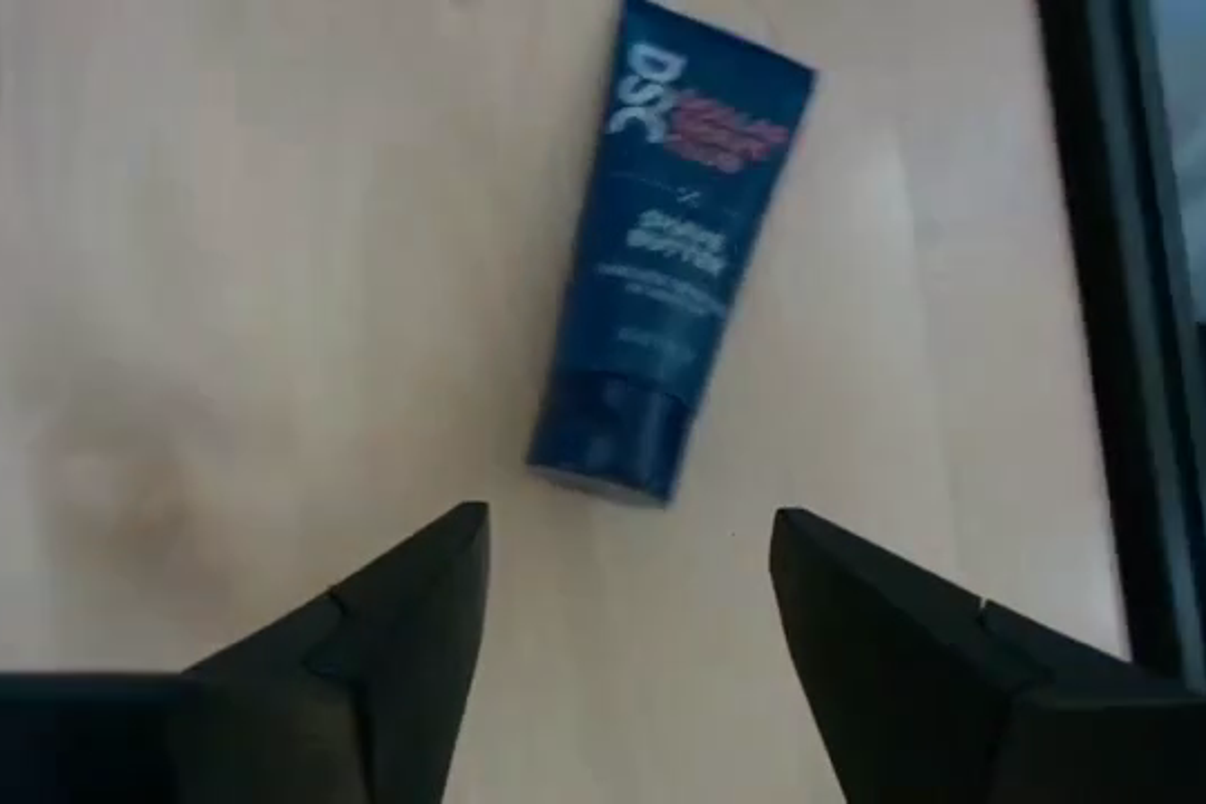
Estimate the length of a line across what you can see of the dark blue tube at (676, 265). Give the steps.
True size ≈ 3.2 cm
Edge pixels: (580, 232), (738, 287)
Apparent size = sqrt((738 - 580)^2 + (287 - 232)^2) = 167 px
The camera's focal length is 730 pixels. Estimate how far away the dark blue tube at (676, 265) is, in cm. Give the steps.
Depth = focal length * true size / apparent size = 730 * 3.2 / 167 = 14.0 cm
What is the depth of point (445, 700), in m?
0.08
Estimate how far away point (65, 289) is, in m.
0.13
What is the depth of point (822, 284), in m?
0.16
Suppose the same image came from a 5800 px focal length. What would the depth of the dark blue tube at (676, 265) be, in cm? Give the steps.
Depth = focal length * true size / apparent size = 5800 * 3.2 / 167 = 111.1 cm
